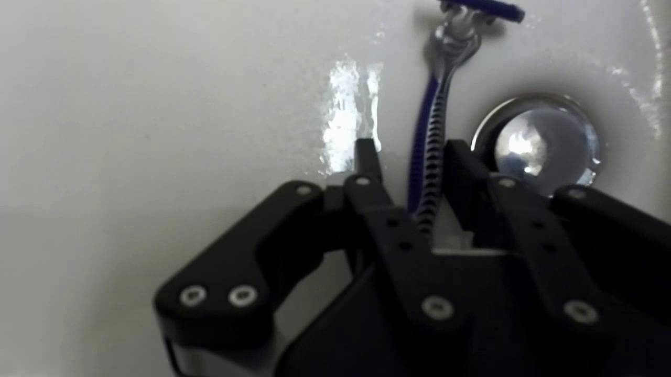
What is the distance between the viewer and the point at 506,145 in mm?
166

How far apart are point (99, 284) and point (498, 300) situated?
0.536ft

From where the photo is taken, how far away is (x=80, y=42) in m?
0.186

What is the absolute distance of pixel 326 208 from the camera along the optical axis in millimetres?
127

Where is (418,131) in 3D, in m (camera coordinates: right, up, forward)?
(0.036, 0.026, 0.167)

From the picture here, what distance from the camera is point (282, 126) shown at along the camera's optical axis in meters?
0.177

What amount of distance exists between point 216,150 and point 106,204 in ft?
0.183

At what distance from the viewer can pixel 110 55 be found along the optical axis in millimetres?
185

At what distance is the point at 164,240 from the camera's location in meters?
0.173

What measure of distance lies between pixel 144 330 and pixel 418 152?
14.0 cm

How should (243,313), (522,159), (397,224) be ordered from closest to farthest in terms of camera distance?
(243,313) → (397,224) → (522,159)

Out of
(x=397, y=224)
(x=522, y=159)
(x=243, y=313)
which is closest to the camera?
(x=243, y=313)

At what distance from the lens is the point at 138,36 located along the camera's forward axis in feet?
0.612

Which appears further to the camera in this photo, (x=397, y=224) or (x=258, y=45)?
(x=258, y=45)

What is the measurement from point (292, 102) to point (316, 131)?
0.060ft

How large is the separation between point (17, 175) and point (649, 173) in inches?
10.80

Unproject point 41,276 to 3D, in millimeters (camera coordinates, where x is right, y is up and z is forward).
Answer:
(-129, -38, 169)

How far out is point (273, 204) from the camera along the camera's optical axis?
117 millimetres

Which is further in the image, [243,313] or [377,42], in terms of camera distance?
[377,42]

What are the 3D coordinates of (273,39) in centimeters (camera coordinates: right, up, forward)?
(-3.0, 7.2, 18.3)

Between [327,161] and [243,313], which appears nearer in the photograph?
[243,313]

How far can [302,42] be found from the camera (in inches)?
7.12

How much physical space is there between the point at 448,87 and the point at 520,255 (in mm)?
98
